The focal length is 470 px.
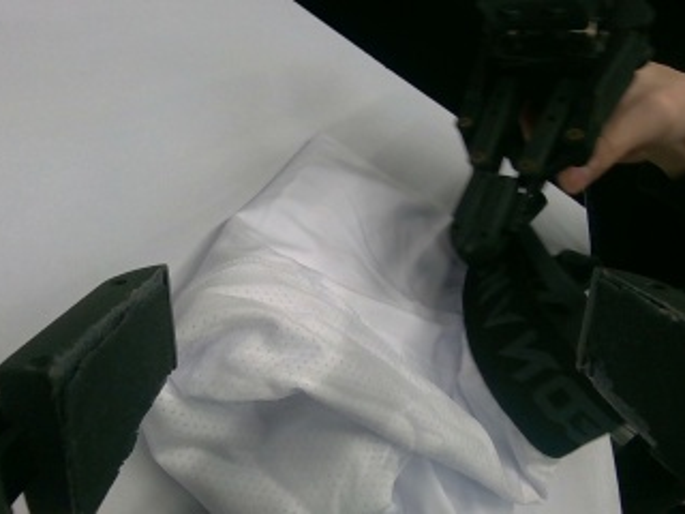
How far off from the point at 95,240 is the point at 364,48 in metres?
0.393

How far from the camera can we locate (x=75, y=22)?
270 millimetres

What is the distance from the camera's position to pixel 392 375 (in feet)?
0.488

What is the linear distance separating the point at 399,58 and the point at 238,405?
0.436 metres

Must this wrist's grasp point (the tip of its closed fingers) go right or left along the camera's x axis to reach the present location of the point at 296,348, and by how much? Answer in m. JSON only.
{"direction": "left", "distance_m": 0.021}

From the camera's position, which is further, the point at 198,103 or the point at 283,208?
the point at 198,103

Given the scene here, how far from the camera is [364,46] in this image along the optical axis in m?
0.488

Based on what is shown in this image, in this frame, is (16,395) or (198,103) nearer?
(16,395)

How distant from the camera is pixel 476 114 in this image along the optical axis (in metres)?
0.226

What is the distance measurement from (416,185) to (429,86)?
0.203m

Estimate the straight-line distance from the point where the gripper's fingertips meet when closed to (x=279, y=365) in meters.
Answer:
0.038

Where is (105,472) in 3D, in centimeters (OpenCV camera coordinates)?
(-3.6, 3.3, 7.0)

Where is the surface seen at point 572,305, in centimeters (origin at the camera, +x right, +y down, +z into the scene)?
(9.0, 1.9, 18.3)

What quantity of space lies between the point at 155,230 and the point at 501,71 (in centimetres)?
17.8

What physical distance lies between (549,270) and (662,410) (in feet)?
0.410

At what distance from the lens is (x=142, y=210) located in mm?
201

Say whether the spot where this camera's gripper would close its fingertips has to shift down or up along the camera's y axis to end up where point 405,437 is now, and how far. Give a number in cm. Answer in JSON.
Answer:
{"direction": "down", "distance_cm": 4.8}

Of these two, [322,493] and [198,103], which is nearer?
[322,493]

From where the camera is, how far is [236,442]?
0.459ft

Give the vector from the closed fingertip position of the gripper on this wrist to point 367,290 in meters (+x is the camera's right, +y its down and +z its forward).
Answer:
(0.004, 0.009, 0.119)

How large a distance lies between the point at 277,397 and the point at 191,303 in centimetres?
4.0

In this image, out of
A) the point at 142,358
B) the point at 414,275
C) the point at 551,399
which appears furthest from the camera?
the point at 414,275

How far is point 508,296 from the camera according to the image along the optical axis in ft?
0.650

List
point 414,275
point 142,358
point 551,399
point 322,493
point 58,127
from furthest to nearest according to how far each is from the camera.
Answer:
point 414,275 → point 58,127 → point 551,399 → point 322,493 → point 142,358

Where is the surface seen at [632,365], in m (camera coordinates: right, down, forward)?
(0.051, 0.019, 0.081)

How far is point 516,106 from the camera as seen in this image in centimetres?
22.4

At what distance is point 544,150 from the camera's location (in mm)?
197
